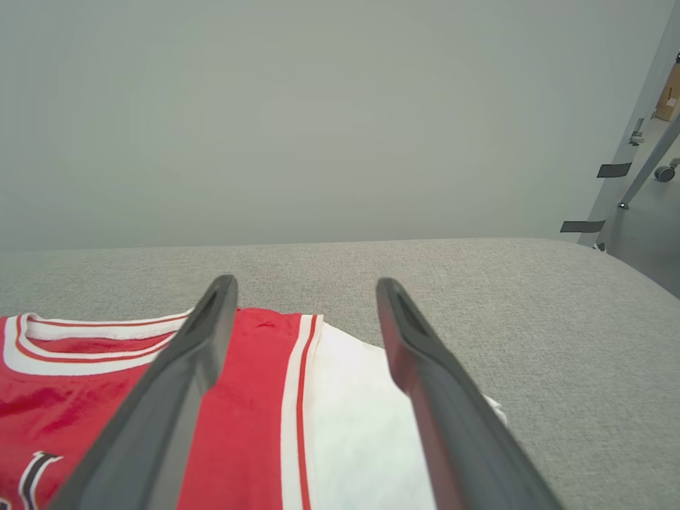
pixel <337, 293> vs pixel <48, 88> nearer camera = pixel <337, 293>
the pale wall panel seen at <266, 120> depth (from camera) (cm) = 46
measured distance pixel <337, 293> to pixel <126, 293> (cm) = 18
